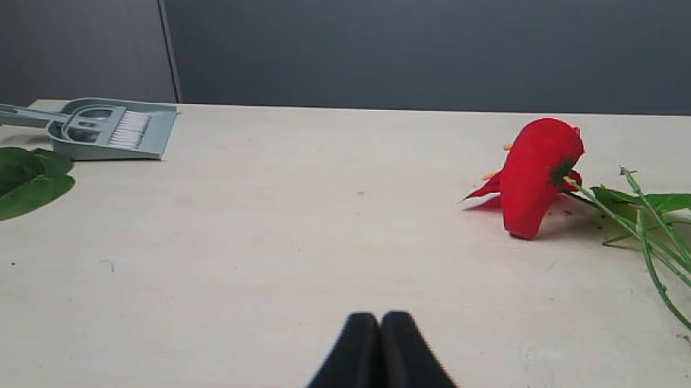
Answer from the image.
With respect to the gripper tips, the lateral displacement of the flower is 0.120 meters right.
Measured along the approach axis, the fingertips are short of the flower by 0.302 meters.
